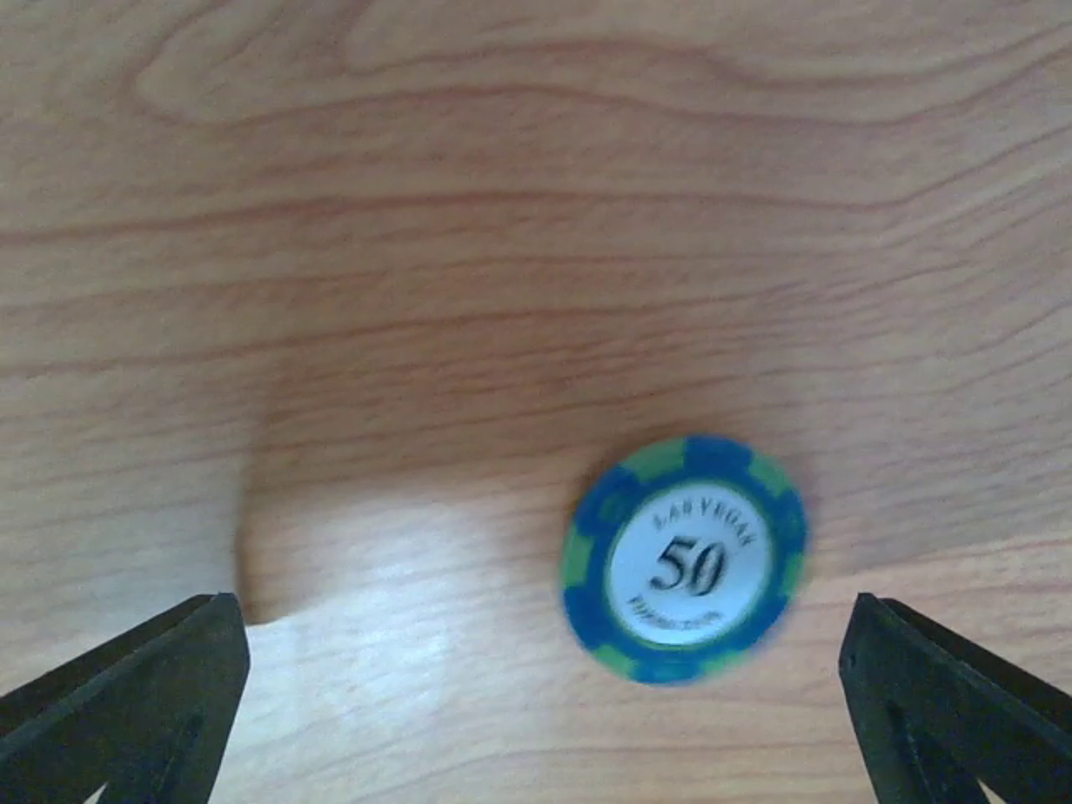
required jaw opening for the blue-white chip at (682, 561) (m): 0.04
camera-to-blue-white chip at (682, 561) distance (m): 0.10
